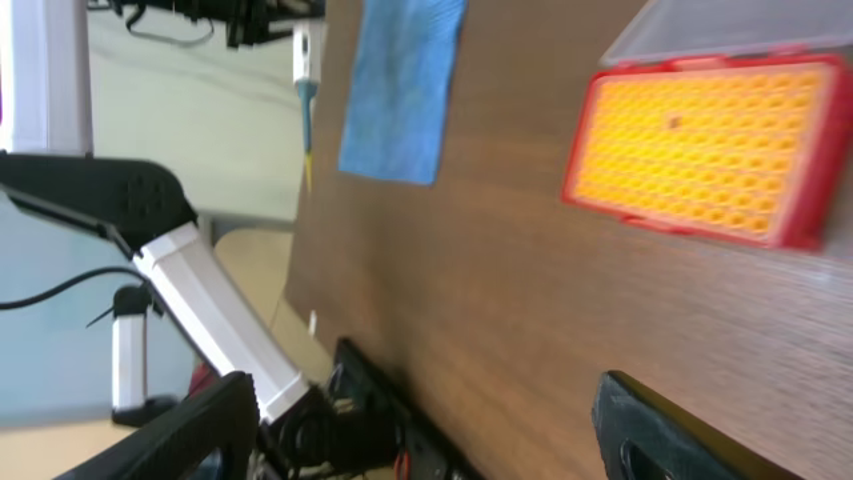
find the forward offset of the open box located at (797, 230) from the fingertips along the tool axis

109 mm more.

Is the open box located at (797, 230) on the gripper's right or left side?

Pretty sure it's right.

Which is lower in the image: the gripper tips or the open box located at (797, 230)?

In the image, the gripper tips appear lower than the open box located at (797, 230).

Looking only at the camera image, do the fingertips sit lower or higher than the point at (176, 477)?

In the camera image, the fingertips appear higher than the point at (176, 477).

